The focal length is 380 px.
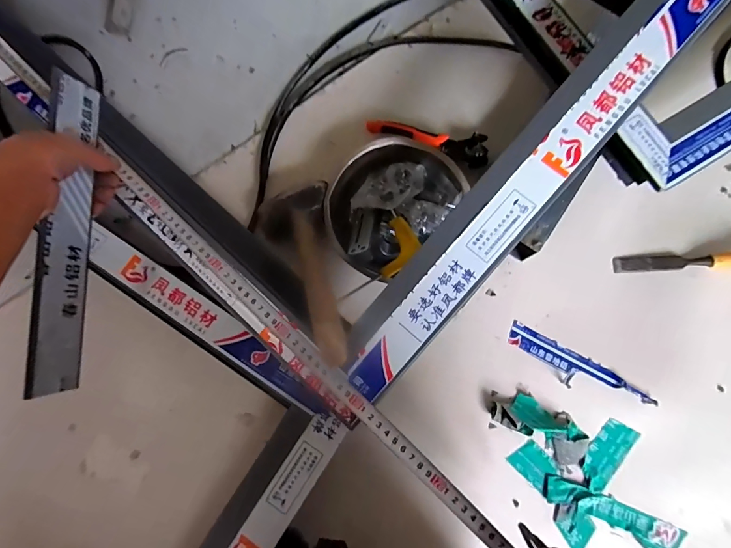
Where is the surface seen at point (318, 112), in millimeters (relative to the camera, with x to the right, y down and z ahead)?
(-68, -238, 551)

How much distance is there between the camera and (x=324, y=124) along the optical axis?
1.794 feet

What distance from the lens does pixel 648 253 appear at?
0.517 meters

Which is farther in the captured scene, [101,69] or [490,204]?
[101,69]

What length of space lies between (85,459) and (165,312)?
0.723 ft

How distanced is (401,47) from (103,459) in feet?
2.296

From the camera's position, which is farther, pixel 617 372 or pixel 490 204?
pixel 617 372

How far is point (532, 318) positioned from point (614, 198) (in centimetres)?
20.5

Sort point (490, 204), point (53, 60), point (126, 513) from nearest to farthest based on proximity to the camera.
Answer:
point (490, 204) → point (126, 513) → point (53, 60)

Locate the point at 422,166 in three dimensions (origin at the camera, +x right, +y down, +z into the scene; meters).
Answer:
(0.075, -0.142, 0.496)

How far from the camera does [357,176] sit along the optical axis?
1.618ft

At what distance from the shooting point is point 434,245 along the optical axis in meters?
0.355

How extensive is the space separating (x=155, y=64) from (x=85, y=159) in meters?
0.309

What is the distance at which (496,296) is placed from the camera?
0.510 metres

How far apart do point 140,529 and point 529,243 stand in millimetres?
589

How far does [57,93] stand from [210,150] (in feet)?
0.650

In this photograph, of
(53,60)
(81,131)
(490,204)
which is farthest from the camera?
(53,60)

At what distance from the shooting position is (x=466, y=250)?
35.0 centimetres

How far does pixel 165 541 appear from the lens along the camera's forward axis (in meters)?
0.452

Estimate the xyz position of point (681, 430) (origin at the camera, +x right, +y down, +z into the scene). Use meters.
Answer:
(0.402, 0.199, 0.477)

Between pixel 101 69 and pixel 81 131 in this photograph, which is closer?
pixel 81 131

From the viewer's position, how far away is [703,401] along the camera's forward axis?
48.4 cm

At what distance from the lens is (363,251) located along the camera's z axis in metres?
0.438
